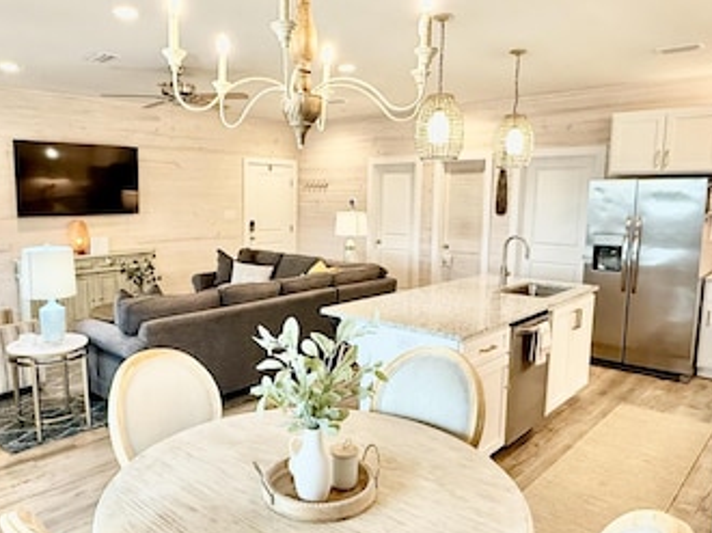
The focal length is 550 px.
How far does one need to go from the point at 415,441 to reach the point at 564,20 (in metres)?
2.87

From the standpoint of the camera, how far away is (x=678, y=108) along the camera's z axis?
5.11 meters

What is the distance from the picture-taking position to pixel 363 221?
21.6 ft

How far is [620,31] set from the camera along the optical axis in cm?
374

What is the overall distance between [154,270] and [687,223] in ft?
18.1

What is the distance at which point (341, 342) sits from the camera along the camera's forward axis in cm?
149

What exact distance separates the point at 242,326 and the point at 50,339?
4.31ft

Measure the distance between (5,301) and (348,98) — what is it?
169 inches

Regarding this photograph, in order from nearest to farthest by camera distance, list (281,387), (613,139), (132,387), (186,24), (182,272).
(281,387), (132,387), (186,24), (613,139), (182,272)

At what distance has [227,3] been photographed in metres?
3.03

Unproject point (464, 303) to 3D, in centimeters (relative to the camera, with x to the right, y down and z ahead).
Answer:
(67, 24, 358)

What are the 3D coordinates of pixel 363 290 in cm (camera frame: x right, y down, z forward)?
(4, 22, 506)

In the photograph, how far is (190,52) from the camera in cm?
405

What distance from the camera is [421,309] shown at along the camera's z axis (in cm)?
335

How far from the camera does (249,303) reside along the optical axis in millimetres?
4154

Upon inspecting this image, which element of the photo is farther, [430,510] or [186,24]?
[186,24]

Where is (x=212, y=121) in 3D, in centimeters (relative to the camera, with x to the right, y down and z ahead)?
(-193, -190, 711)

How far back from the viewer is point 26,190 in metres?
5.50

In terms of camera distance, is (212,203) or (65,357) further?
(212,203)

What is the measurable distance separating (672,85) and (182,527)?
5.80 meters

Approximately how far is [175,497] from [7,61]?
4398mm

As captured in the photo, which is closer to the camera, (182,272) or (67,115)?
(67,115)

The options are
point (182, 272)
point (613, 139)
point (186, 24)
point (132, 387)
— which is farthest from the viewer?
point (182, 272)
